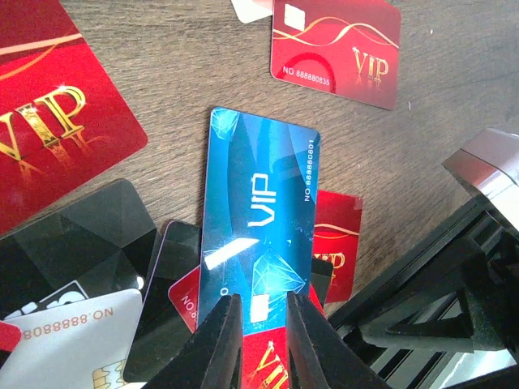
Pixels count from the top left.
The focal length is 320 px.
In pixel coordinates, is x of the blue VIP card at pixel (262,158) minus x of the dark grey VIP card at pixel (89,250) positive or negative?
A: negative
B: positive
B: positive
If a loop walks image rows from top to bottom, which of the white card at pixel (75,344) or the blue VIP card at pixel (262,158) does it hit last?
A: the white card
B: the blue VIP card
A: the white card
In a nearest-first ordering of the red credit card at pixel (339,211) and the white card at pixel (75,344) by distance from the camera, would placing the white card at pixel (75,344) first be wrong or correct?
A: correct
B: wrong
A: correct
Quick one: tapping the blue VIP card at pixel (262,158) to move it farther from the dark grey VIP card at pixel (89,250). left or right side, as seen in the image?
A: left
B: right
A: left
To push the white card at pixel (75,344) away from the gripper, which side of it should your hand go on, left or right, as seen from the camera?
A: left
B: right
B: right
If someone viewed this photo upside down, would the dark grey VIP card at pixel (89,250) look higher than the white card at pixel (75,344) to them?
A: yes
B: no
B: no
